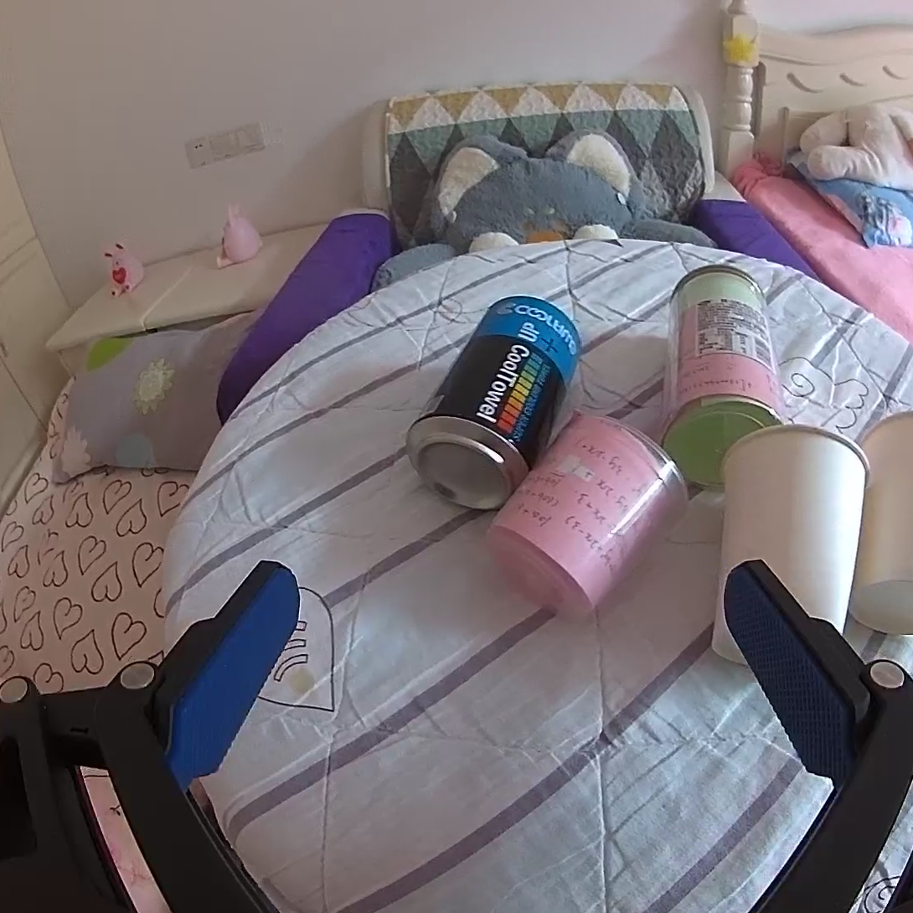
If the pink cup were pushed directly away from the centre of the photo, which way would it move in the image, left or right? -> right
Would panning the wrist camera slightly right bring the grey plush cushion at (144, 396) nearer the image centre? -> no
